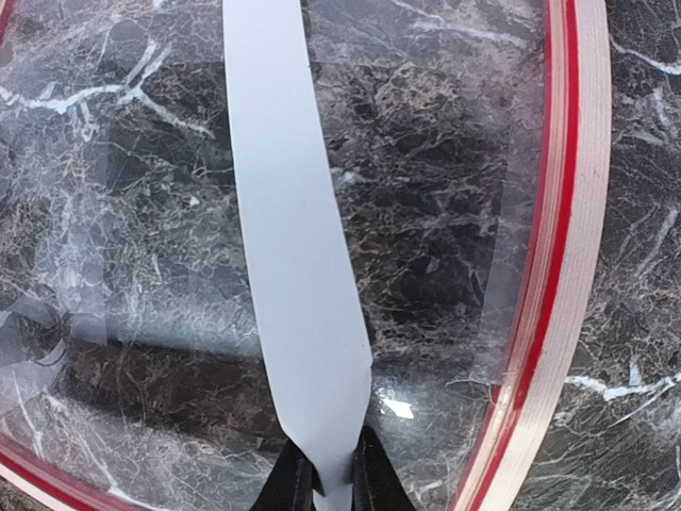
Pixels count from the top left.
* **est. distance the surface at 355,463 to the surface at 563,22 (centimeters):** 16.7
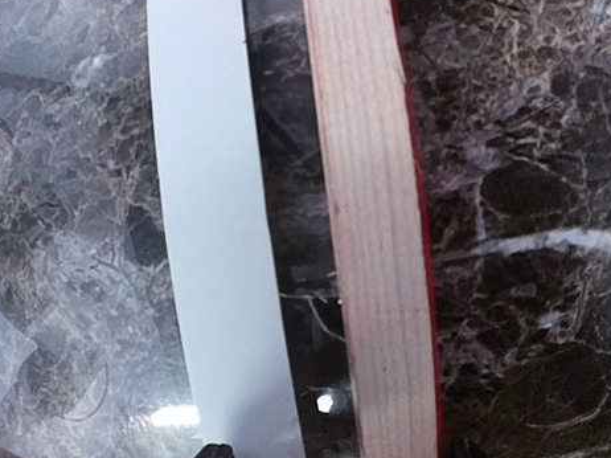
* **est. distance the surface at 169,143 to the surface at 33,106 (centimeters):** 6.2
